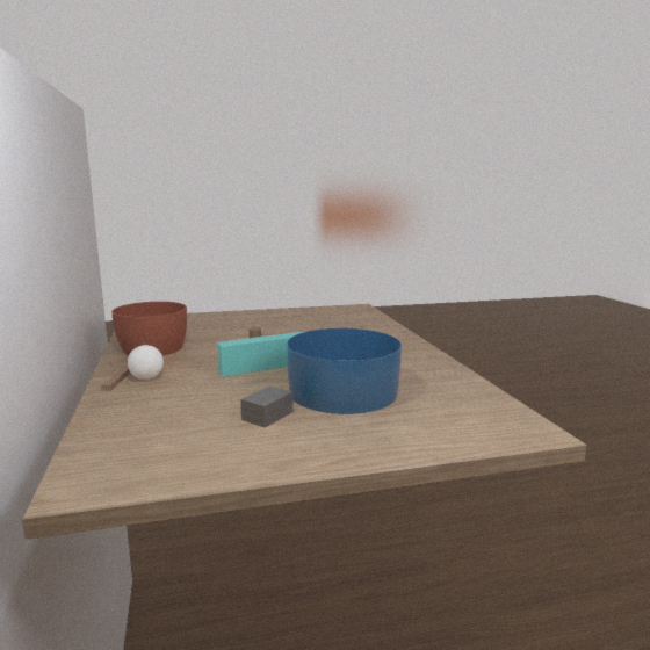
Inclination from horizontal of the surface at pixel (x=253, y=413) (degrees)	90 degrees
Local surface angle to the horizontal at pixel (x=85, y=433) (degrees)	0 degrees
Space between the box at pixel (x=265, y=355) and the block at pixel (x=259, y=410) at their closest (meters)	0.176 m
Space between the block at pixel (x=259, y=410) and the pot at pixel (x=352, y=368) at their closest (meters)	0.025 m
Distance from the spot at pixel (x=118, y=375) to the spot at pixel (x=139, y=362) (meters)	0.061 m
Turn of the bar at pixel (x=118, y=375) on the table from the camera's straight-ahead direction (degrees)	0 degrees
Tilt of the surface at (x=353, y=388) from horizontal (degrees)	88 degrees
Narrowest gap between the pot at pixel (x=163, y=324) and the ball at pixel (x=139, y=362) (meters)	0.091 m
